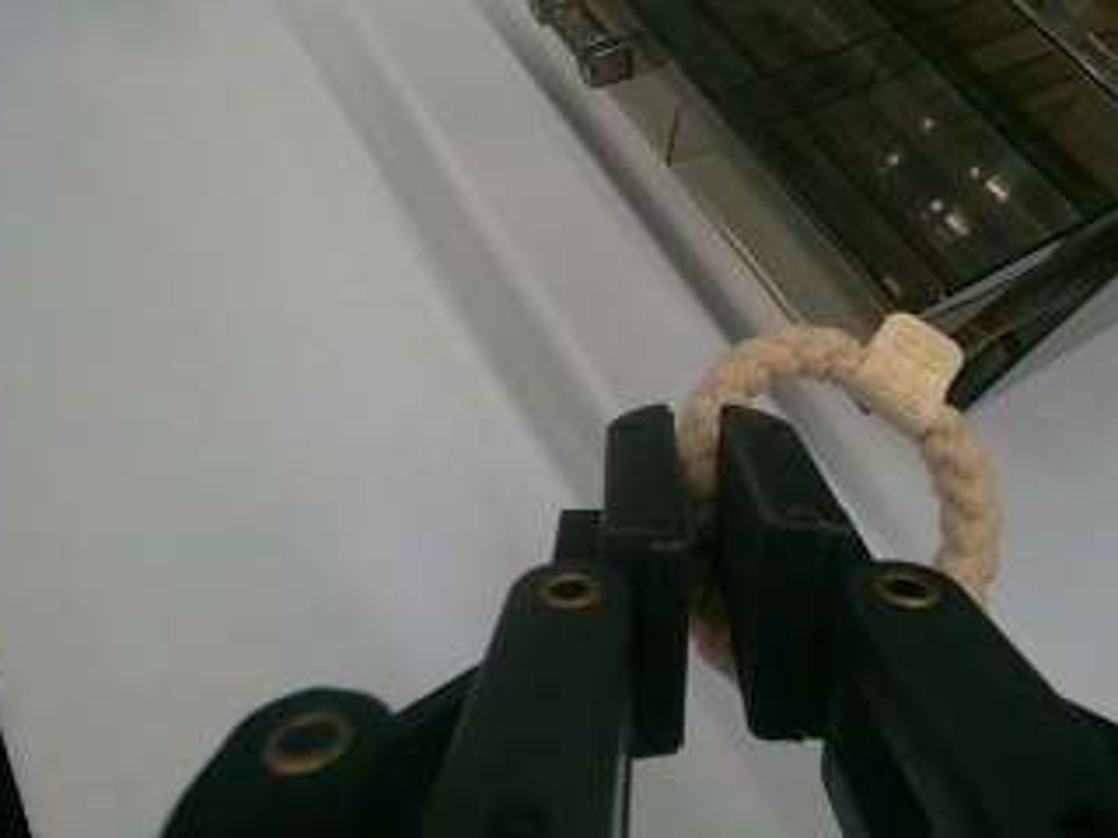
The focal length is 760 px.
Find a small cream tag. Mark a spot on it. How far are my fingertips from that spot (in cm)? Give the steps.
Where the fingertips would meet: at (690, 463), depth ≈ 11.2 cm
Small cream tag: at (913, 361), depth ≈ 9.2 cm
Ahead = object depth - fingertip depth = 9.2 - 11.2 = -2.0 cm
Right of the fingertips ≈ 2.6 cm
Down from the fingertips ≈ -1.4 cm
Distance = √(ahead² + right² + down²) = √((-2.0)² + 2.6² + (-1.4)²) = 3.6 cm
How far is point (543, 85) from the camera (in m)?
0.29
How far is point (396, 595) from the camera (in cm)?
19.2
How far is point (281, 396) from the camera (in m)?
0.21
